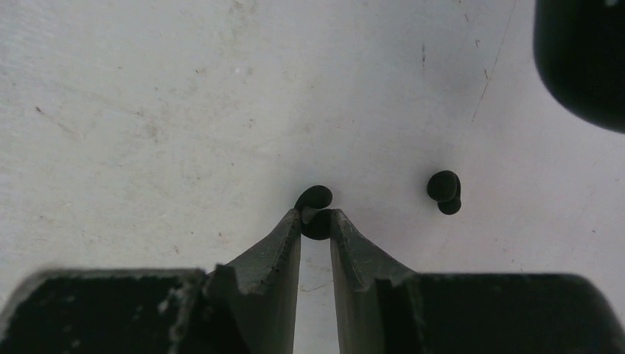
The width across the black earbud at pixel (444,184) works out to 2 centimeters.
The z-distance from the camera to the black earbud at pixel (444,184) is 18 centimeters.
